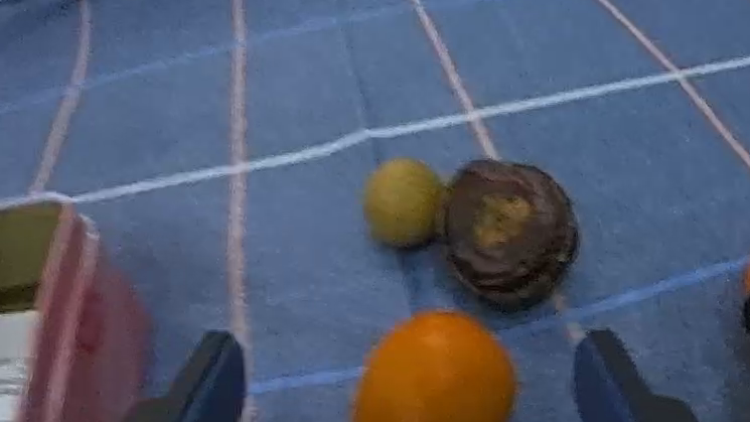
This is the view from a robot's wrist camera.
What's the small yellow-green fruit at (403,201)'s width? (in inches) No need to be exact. ~1 in
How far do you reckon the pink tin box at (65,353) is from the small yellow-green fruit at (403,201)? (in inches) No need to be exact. ~4 in
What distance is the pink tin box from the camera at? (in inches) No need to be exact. ~5 in
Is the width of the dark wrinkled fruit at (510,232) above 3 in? Nope
